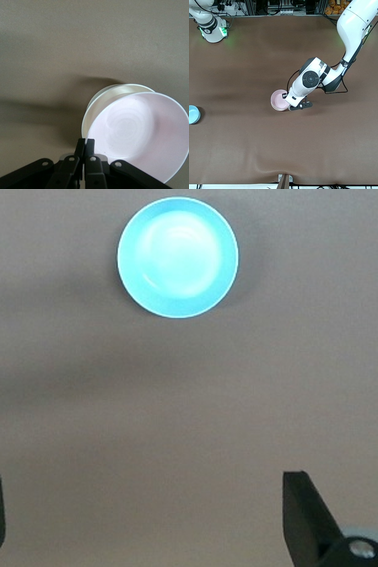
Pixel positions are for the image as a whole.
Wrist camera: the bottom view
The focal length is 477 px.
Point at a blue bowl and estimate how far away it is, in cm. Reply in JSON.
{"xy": [177, 257], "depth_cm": 51.2}
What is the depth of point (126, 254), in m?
0.50
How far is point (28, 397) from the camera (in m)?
0.55
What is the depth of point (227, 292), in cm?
52.1
